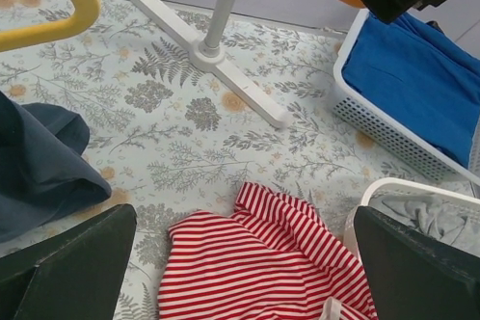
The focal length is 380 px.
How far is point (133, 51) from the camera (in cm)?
61.4
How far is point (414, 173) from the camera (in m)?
0.726
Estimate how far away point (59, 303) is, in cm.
9.2
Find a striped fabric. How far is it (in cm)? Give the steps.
Location: (256, 276)
Edge pixels: (159, 319), (349, 252)
Size in pixels = sqrt((349 - 159)^2 + (319 - 252)^2) = 201 px
True size: about 25.8 cm
Distance from the camera = focal length * true size / size in pixels = 380 * 25.8 / 201 = 48.8 cm
